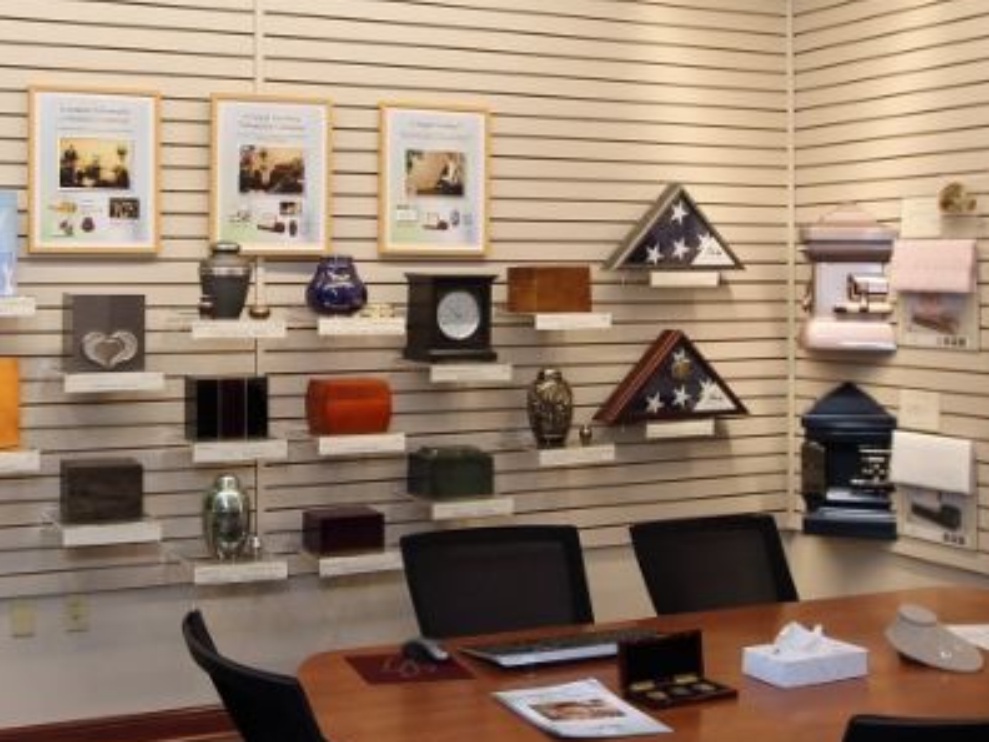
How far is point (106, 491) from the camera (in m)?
5.15
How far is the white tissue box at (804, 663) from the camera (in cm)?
343.0
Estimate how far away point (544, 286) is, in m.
5.85
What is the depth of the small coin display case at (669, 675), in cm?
333.0
